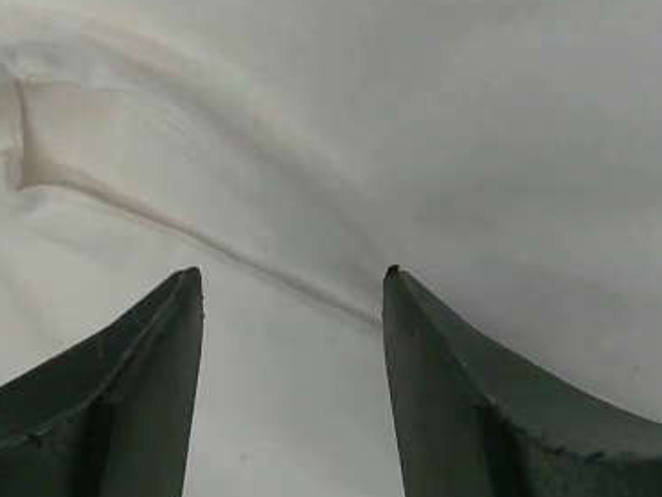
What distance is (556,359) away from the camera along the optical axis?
0.187 meters

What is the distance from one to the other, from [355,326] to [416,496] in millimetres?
91

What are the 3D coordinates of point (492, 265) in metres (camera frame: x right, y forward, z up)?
(0.041, 0.186, -0.004)

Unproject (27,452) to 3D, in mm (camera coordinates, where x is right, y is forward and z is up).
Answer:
(-24, 56, -16)

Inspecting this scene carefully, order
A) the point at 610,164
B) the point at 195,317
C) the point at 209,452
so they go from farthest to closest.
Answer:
the point at 209,452 > the point at 610,164 > the point at 195,317

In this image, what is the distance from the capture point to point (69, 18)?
20.8 cm

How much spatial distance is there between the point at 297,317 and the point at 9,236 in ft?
0.352

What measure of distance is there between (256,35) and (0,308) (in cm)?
13.8

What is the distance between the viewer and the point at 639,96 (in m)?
0.165

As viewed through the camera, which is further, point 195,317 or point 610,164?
point 610,164

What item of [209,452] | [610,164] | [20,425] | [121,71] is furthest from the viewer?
[209,452]

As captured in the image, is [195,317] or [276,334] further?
[276,334]

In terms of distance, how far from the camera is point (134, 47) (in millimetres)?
203

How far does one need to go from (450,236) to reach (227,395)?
0.289 ft

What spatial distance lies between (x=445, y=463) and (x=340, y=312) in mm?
111

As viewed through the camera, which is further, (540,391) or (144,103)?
(144,103)

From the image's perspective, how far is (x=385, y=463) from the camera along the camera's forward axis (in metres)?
0.212

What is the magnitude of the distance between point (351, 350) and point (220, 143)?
7.0cm

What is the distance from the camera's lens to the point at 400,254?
19.4 cm

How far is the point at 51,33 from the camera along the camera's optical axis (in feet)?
0.693

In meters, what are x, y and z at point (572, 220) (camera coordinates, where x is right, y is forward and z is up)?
(0.059, 0.177, 0.007)

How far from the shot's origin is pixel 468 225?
18.6cm

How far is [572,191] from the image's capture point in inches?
6.90
